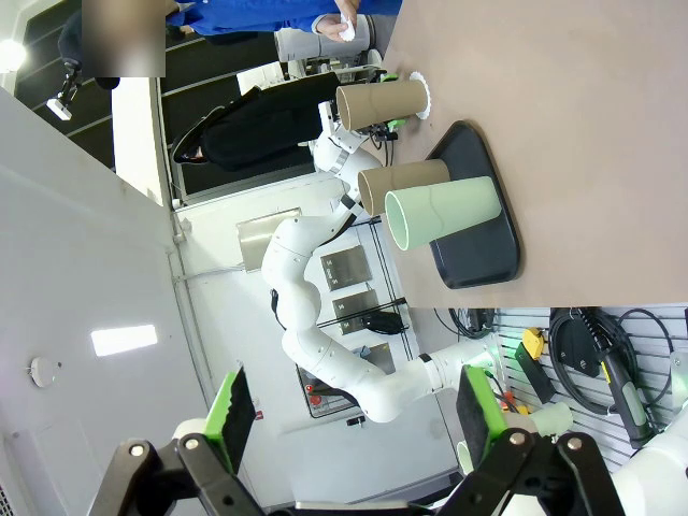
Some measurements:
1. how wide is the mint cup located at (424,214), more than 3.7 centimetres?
Yes.
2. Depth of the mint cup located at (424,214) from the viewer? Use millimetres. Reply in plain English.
In camera coordinates, the mint cup located at (424,214) has a depth of 511 millimetres.
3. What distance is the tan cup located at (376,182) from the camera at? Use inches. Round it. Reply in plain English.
Seen from the camera, the tan cup located at (376,182) lies at a depth of 26 inches.
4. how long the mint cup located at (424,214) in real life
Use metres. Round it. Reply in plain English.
The span of the mint cup located at (424,214) along its longest direction is 0.17 metres.
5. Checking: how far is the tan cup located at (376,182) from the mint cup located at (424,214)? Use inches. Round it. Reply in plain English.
A string stretched from the tan cup located at (376,182) to the mint cup located at (424,214) would measure 7 inches.
